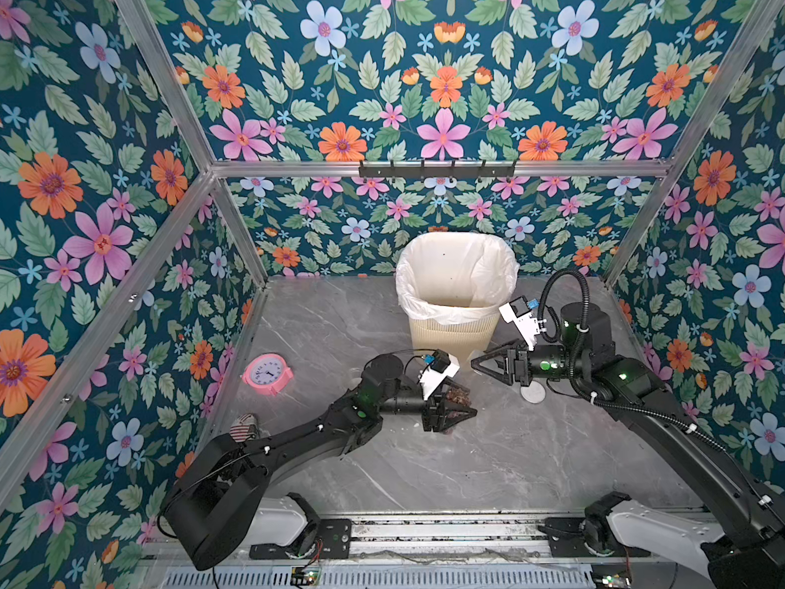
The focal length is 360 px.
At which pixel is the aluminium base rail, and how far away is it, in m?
(388, 553), 0.736 m
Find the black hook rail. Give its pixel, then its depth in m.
(391, 170), 0.935 m
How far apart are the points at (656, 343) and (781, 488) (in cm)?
43.1
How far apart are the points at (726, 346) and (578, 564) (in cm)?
57.2
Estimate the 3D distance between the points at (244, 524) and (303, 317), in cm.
74.7
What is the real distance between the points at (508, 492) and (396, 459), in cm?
26.2
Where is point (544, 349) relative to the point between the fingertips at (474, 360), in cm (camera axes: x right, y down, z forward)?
10.7, -2.6, -6.1
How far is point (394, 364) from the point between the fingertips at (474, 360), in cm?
15.0
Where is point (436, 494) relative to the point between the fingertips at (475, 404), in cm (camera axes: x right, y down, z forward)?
-7.0, 22.5, 9.9
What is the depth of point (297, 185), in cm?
99.9
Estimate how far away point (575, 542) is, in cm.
74.1
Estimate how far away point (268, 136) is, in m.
0.893
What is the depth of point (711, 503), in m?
0.437
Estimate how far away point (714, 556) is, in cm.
45.0
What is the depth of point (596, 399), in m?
0.528
